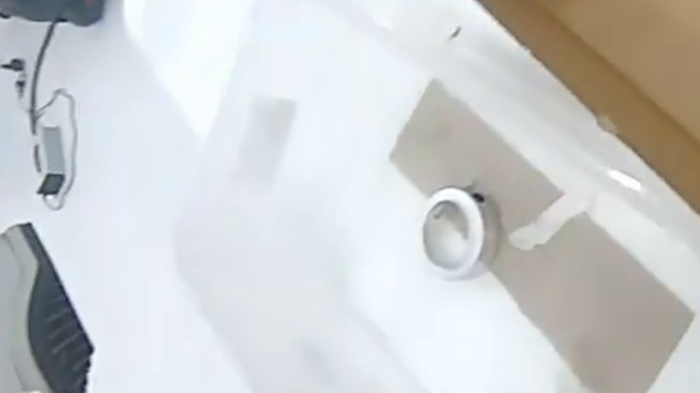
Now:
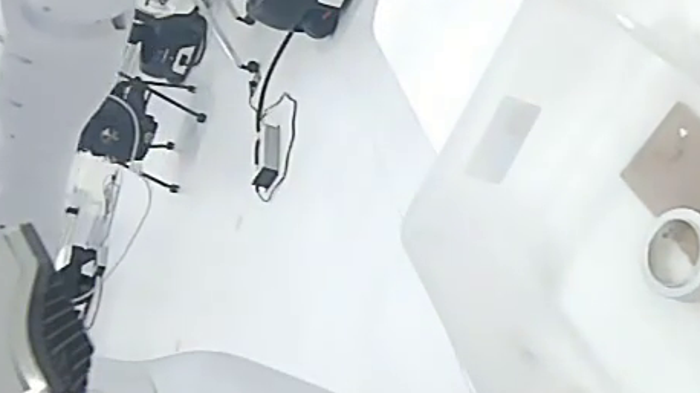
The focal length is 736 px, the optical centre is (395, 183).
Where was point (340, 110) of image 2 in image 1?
[119, 102]
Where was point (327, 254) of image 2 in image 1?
[135, 253]
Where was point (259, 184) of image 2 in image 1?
[45, 192]
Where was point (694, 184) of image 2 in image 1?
[458, 161]
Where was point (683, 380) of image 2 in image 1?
[475, 361]
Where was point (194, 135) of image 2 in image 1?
out of view
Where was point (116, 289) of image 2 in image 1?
out of view
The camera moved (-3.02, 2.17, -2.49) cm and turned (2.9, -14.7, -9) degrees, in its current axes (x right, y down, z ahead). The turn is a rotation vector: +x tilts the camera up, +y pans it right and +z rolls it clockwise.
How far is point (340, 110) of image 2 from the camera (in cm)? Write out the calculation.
Same point in image 1: (119, 102)
Lens distortion: small
Without the rotation = (119, 102) rotated by (-2.9, 14.7, 9) degrees = (332, 118)
Parallax in x = 332 - 340 = -8 px, too small to triangulate
Estimated depth ≈ 276.0 cm
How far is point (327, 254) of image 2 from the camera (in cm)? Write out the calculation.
Same point in image 1: (135, 253)
Lens distortion: small
Without the rotation = (135, 253) rotated by (-2.9, 14.7, 9) degrees = (322, 261)
Parallax in y = 261 - 254 = 7 px, too small to triangulate
Estimated depth ≈ 252.3 cm
